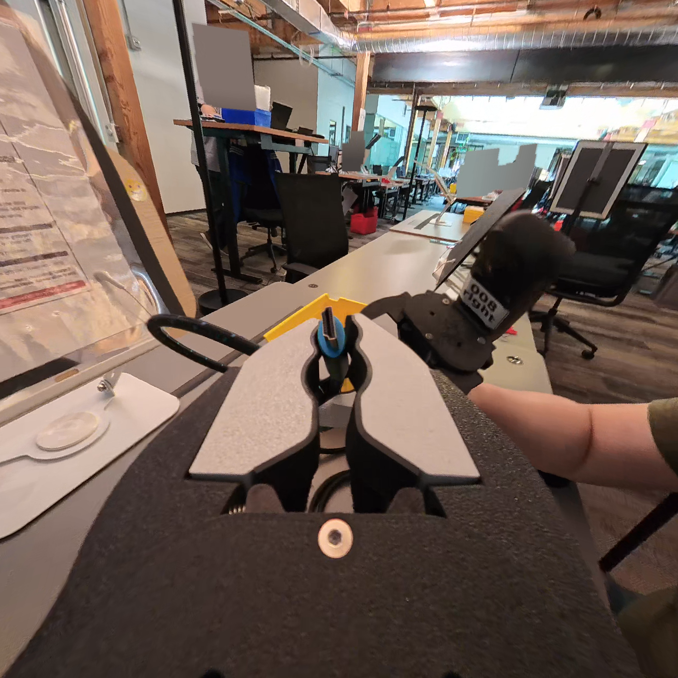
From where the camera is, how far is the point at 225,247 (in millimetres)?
3219

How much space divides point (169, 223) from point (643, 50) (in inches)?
283.38

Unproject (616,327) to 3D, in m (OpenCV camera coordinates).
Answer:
(2.475, -0.099, 2.538)

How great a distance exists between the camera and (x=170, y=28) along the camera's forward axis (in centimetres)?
399.4

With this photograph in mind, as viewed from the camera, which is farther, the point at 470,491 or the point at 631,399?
the point at 631,399

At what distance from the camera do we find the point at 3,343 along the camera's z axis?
25.0cm

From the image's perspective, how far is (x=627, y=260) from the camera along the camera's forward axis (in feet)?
5.348

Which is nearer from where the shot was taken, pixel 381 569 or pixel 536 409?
pixel 381 569

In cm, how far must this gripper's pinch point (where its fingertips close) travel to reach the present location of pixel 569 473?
40.3

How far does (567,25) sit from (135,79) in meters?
5.863

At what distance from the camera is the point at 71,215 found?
29.2 cm

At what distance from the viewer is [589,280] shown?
175.0cm

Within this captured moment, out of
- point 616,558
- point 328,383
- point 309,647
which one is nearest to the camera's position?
point 309,647

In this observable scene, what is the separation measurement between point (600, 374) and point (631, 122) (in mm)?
5810

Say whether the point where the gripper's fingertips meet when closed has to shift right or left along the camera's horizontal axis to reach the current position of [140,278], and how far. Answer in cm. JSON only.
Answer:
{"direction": "left", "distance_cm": 24.3}

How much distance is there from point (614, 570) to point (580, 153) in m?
1.724

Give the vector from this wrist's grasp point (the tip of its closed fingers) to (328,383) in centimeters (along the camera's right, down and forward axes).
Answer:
(-0.4, 3.2, 0.6)

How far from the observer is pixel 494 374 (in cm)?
59.1

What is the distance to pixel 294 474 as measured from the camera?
0.071 metres

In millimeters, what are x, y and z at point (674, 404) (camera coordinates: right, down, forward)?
(360, 71, 305)

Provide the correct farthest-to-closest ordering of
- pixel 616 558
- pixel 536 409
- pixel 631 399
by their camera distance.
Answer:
1. pixel 631 399
2. pixel 616 558
3. pixel 536 409

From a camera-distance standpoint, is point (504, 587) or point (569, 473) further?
point (569, 473)

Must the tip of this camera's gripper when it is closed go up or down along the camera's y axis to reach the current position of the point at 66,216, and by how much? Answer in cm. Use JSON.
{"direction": "up", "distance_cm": 11.6}

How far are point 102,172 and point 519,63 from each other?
674.6 centimetres

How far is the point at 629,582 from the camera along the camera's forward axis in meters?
0.926

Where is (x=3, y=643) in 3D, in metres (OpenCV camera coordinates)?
(-0.263, 0.238, 0.223)

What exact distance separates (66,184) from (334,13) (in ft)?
22.062
